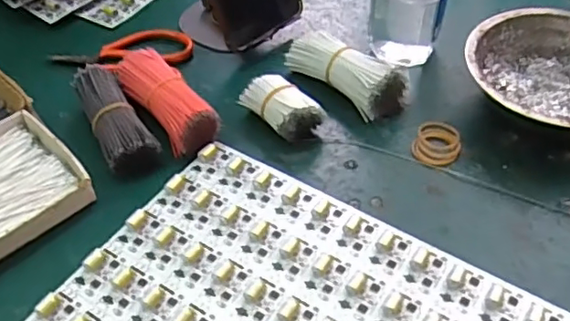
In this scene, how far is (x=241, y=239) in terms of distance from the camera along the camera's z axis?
35.4 centimetres

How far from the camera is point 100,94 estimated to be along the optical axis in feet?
1.312

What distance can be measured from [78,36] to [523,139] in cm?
36.2

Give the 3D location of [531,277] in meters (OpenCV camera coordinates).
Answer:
(0.143, 0.068, 0.342)

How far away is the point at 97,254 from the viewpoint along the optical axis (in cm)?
34.1

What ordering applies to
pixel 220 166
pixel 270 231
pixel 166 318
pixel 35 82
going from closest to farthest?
1. pixel 166 318
2. pixel 270 231
3. pixel 220 166
4. pixel 35 82

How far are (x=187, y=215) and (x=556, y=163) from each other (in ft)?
0.808

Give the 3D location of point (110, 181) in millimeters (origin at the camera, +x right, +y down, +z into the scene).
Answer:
(-116, 14, 389)

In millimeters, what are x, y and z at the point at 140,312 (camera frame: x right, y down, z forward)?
(-79, 83, 321)

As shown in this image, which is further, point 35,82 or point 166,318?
point 35,82

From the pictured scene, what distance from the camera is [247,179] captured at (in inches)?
15.18

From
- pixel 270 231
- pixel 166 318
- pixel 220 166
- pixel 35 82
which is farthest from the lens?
pixel 35 82

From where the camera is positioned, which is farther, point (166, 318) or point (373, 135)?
point (373, 135)

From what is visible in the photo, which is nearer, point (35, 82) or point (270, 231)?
point (270, 231)

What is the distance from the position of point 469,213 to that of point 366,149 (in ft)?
0.265

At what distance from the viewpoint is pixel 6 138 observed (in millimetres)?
396

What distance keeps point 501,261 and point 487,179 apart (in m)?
0.061

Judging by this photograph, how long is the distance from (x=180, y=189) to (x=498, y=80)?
241mm

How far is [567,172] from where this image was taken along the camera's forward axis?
390mm

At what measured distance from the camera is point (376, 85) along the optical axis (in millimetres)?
403

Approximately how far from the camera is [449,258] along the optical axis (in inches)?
13.51

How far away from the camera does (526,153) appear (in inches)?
15.76

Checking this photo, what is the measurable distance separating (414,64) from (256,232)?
204 millimetres
